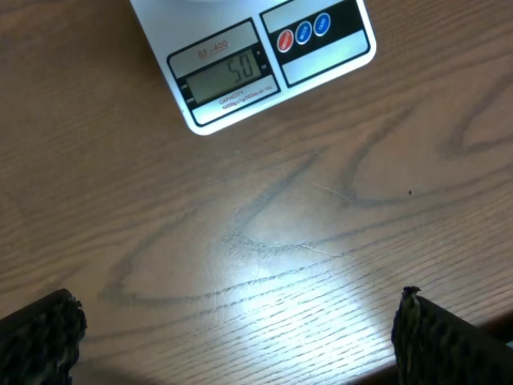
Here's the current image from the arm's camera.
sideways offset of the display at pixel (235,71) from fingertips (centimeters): left by 0.4
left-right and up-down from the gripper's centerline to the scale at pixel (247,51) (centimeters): right by 0.4 and up by 5.4
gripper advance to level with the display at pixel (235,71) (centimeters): 19.4
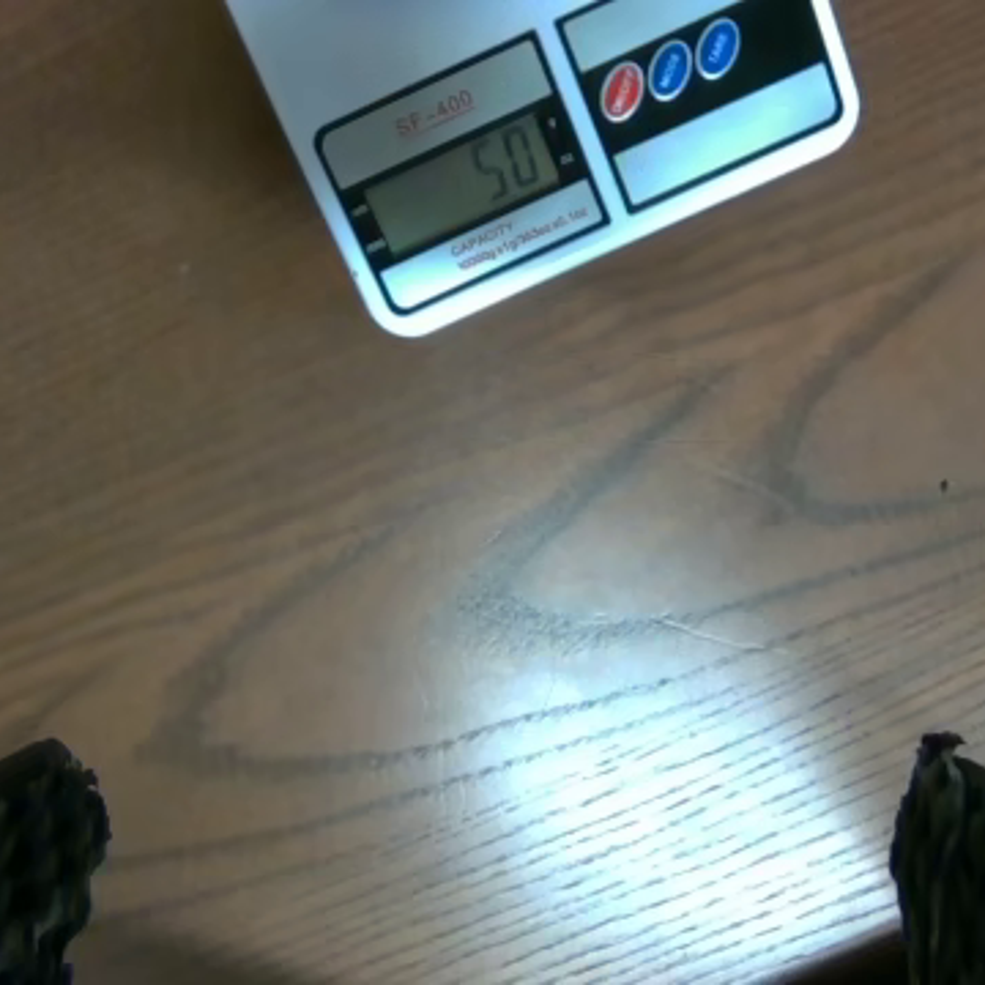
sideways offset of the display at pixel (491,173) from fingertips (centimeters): left by 0.4
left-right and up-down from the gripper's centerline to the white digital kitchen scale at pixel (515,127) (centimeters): right by 0.3 and up by 5.5
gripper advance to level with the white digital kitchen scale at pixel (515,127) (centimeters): 19.5
